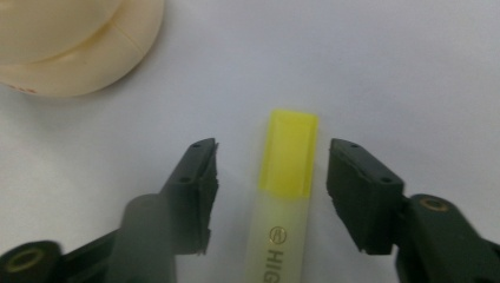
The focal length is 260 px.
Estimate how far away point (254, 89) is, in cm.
13.9
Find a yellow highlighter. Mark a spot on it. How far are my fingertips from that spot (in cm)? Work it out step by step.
Where the fingertips would meet: pixel (269, 156), depth ≈ 11.2 cm
Yellow highlighter: pixel (275, 249), depth ≈ 11.4 cm
Forward = object depth − fingertip depth = 11.4 − 11.2 = 0.2 cm
Right of the fingertips ≈ 0.3 cm
Down from the fingertips ≈ 4.2 cm
Distance = √(forward² + right² + down²) = √(0.2² + 0.3² + 4.2²) = 4.2 cm
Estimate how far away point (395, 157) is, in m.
0.127
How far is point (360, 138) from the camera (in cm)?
13.1
